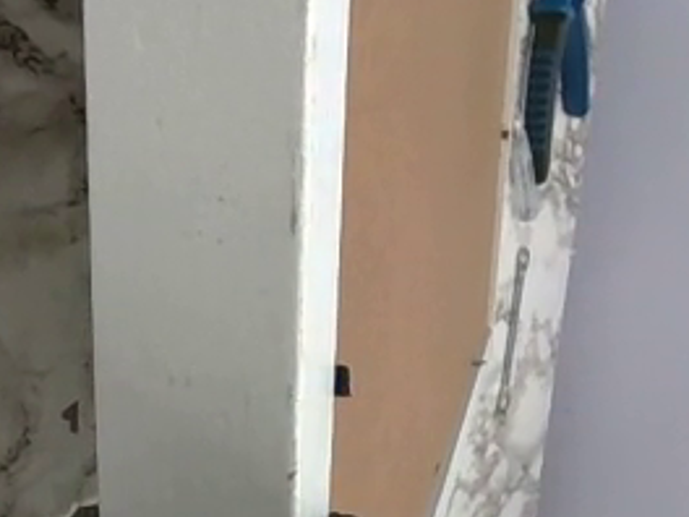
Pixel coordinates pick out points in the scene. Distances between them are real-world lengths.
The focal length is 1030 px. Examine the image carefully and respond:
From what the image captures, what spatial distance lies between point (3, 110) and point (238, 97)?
153mm

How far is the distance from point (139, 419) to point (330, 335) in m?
0.025

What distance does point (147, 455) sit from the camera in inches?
4.69

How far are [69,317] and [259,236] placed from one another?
6.87 inches

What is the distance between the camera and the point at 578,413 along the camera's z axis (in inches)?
32.92

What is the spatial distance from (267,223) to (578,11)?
57.8cm

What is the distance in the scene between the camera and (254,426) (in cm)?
11.7

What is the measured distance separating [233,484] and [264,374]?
14mm

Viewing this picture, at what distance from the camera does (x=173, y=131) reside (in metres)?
0.112

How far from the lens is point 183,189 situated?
11.3cm

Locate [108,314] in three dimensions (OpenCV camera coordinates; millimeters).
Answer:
(-27, 6, 117)

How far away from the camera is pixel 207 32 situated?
109 millimetres

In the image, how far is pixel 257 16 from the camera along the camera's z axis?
109 mm

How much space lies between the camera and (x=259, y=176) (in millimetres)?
111

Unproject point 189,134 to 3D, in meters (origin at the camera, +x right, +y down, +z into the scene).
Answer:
(-0.017, -0.013, 0.111)

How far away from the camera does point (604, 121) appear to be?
2.681 feet

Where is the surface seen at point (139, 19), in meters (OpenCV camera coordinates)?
(-0.022, -0.025, 0.110)
